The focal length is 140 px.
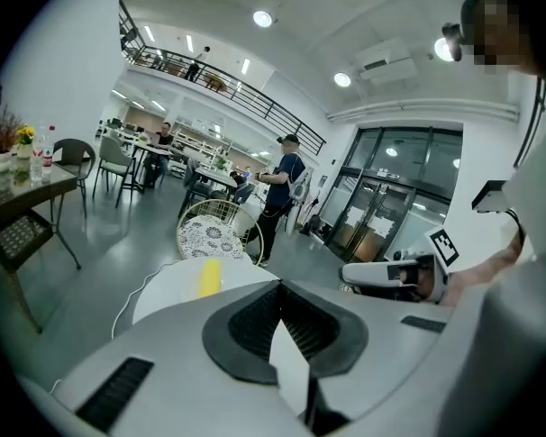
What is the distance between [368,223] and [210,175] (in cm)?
394.8

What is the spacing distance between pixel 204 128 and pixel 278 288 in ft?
16.458

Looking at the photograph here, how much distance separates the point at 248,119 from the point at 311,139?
2.587 meters

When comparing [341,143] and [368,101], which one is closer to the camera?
[368,101]

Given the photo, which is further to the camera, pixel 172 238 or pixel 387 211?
pixel 387 211

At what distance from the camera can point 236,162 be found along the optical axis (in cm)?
460.1

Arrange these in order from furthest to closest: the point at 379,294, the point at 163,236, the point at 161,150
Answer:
the point at 161,150, the point at 163,236, the point at 379,294

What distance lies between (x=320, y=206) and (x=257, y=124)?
3.601 m

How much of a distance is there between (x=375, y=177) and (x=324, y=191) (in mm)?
1746

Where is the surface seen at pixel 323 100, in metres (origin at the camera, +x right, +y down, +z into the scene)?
(1.848, -4.434, 3.940)

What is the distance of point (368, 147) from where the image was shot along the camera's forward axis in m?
3.803

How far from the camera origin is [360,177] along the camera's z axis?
3827 mm

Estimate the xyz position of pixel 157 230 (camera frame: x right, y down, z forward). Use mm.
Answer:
(-1337, 143, 1315)

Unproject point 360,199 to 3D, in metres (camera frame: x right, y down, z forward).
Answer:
(2.683, -0.570, 3.705)

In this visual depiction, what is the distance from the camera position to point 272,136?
4.324m

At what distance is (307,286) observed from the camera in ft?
0.310

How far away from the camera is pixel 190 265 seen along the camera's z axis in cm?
37.8

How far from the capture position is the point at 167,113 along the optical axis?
2.826 m

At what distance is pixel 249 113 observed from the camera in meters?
3.696

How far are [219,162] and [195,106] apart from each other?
299.7cm

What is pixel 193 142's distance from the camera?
144.52 inches

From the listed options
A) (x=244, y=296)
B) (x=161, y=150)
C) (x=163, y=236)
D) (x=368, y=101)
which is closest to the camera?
(x=244, y=296)
